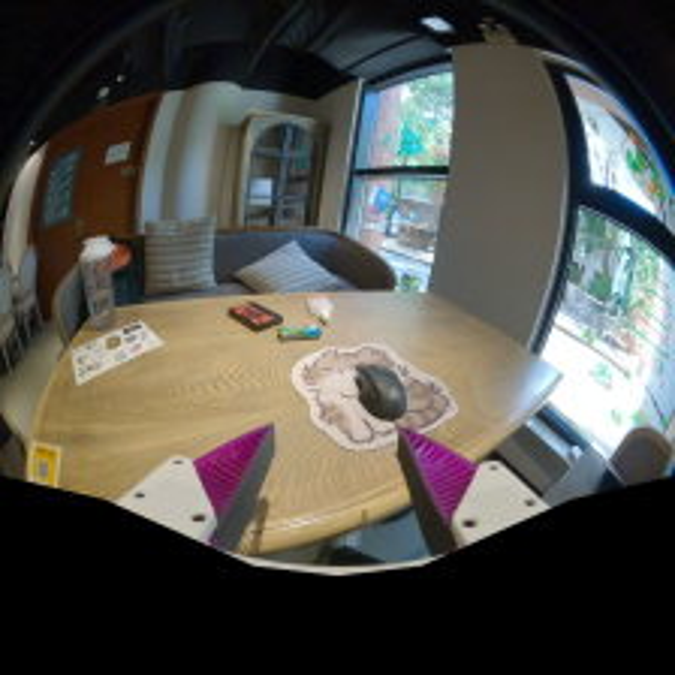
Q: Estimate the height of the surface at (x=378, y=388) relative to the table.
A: 1.4 inches.
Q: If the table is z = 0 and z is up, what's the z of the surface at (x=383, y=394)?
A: 1.3 inches.
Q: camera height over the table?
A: 10.3 inches.
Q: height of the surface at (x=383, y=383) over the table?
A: 1.6 inches.
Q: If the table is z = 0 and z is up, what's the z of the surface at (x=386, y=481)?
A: 0.0 inches.
